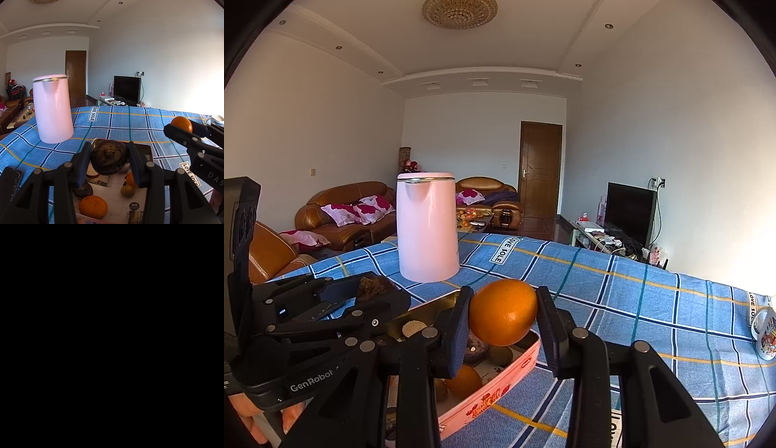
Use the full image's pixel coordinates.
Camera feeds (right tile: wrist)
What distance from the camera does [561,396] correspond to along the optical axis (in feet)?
0.58

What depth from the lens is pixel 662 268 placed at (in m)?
1.10

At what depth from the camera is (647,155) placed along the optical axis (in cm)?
147.4

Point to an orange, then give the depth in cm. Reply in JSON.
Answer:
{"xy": [503, 311], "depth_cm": 9.6}

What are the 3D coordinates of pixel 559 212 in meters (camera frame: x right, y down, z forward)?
(1.266, -0.552, 4.548)

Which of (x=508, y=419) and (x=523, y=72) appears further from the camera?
(x=523, y=72)

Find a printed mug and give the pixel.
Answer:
[768, 333]

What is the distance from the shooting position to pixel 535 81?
314.4 centimetres

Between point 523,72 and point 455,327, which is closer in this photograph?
point 455,327

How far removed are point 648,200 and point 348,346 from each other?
5.641 ft

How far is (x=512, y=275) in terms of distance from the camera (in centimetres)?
43.2

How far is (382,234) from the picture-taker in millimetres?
2125

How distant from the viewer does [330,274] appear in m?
0.34

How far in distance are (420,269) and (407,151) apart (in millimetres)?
4479

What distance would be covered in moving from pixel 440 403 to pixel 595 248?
183.2 centimetres

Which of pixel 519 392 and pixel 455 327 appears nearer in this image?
pixel 455 327

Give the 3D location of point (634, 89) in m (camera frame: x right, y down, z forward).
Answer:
(1.345, -1.500, 1.443)

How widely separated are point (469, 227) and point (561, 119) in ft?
11.36

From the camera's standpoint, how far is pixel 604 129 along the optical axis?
229.9 centimetres
